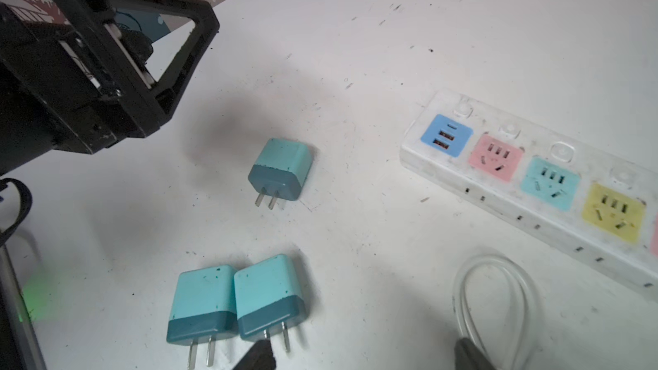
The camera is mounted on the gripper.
### In top-left-origin pixel coordinates, is the y of the power strip minus the y of the teal plug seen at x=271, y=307 negative or positive?
negative

### If the wrist camera were rolled a half turn about its viewing axis before the shot, which side of the power strip would the teal plug appear on, right or left?
right

### When pixel columns are numbered from the right, which object has the smaller column index, the teal plug or the power strip?
the power strip

### When a scanner sweeps this picture from top to bottom, does it reach the power strip later than the teal plug?
no

